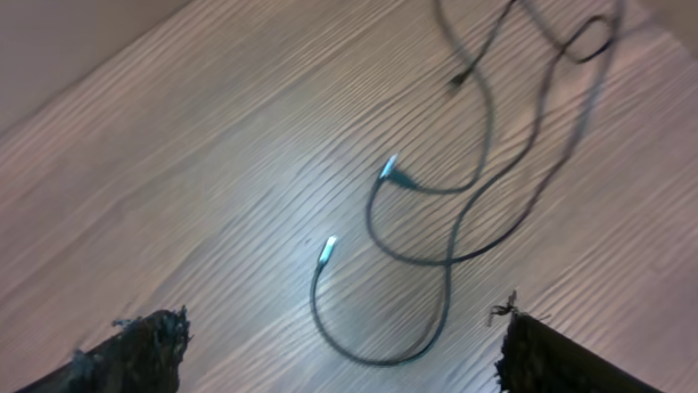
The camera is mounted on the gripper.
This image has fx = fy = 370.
- Estimate how far point column 580, row 306 lies from point column 183, row 375 in the physical scene. Report lengths in mm. No need to be exact. Don't use digits.
- four hundred forty-two millimetres
- From the camera, how far is point column 580, row 306, in mm? No need to be exact. Don't use digits.
- four hundred six millimetres
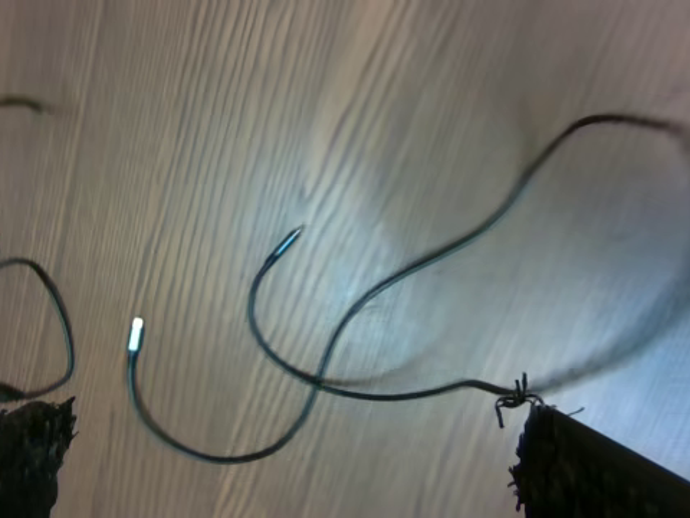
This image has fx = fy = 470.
- Estimate how far point column 460, row 374 lies from point column 489, row 190 in the physical scene. Report lengths in mm. No need to be exact. Don't use digits.
- one hundred forty-two millimetres
- From the camera, how far is point column 291, row 304, in mm? No need to be exact. Don't use digits.
- three hundred eighty-one millimetres
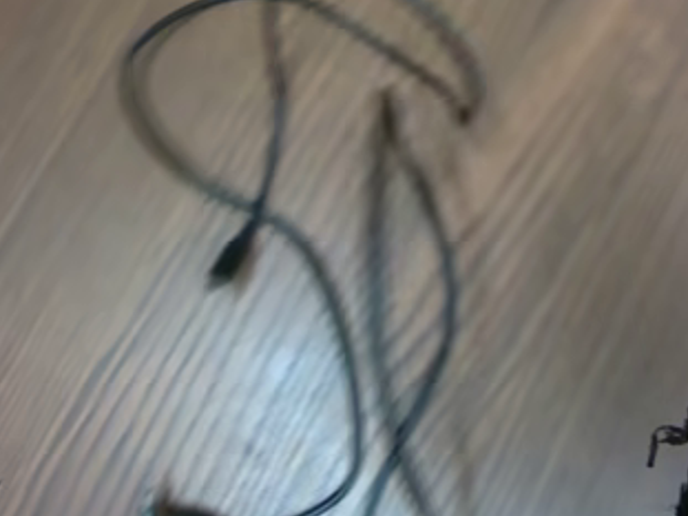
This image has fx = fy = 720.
- Estimate how far point column 286, row 36 lies from point column 173, row 494 in the physical scene. Report lengths in mm. No need to be exact. Don't use digits.
- two hundred forty-seven millimetres
- From the camera, how far is point column 286, row 36, in mm? No need to be exact. Don't use digits.
- three hundred ninety millimetres
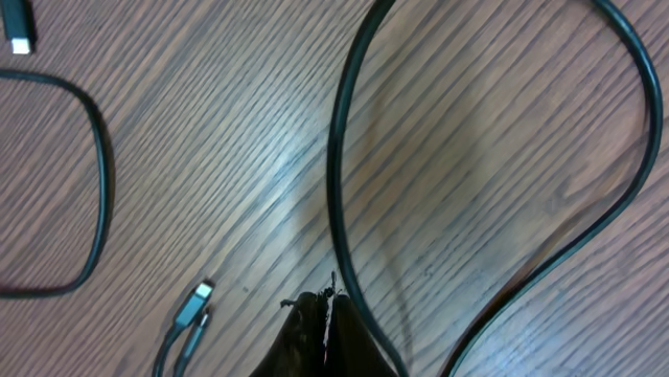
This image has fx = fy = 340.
- Estimate how far point column 93, row 213 lies from point column 307, row 252 in the physical scene. Report lengths in mm. No need to be exact. Don't use digits.
- one hundred twenty-eight millimetres
- From the camera, how far is point column 93, row 213, in mm? No need to be exact. Don't use digits.
- one hundred ninety-seven millimetres
